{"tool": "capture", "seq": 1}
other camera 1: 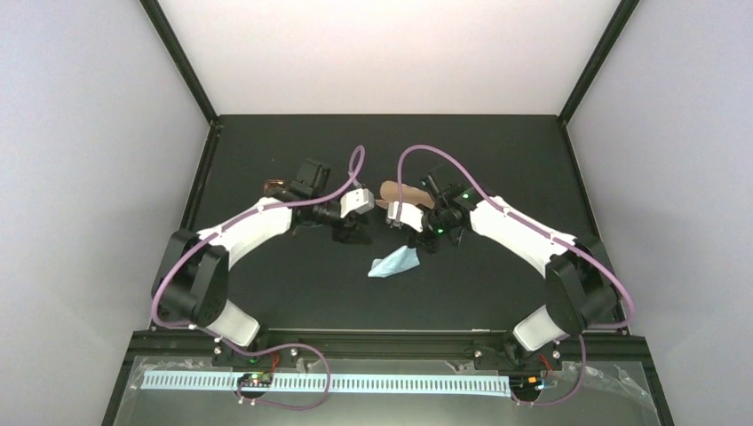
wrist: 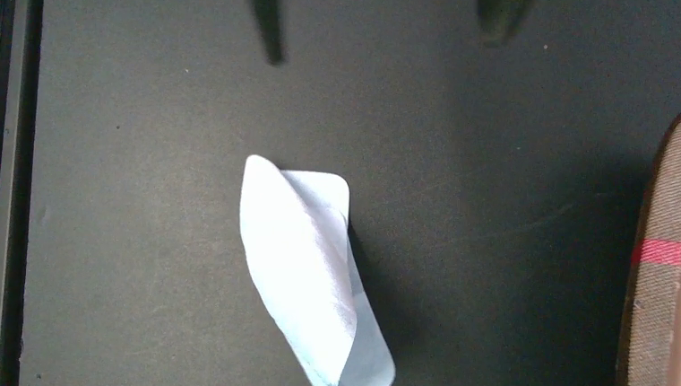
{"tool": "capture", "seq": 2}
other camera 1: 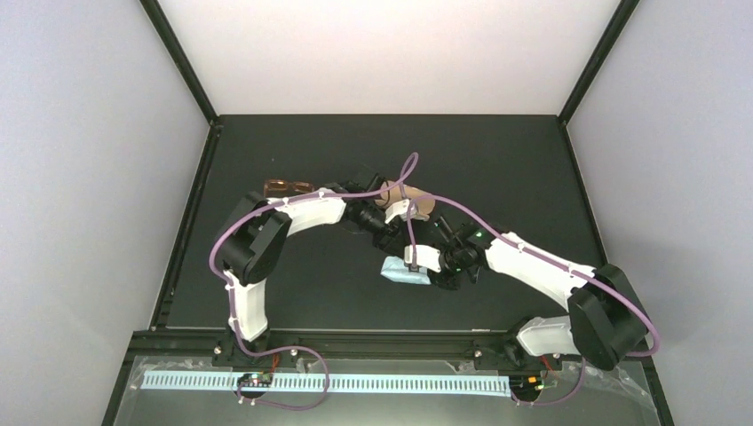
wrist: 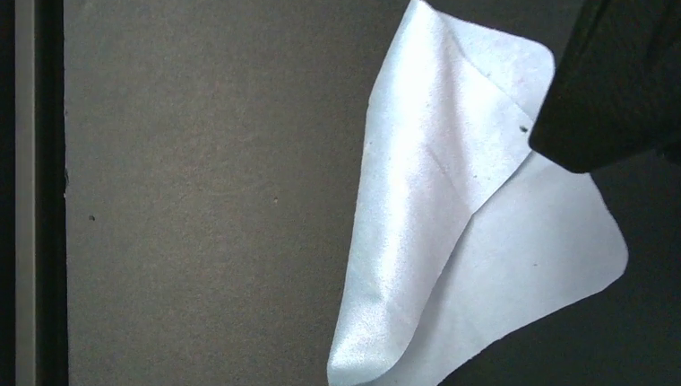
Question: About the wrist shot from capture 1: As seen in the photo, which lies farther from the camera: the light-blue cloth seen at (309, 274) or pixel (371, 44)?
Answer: Pixel (371, 44)

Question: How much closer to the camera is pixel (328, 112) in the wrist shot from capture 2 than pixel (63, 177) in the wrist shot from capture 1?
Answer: 7.2 centimeters

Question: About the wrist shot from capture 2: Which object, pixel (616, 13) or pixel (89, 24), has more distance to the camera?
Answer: Pixel (89, 24)

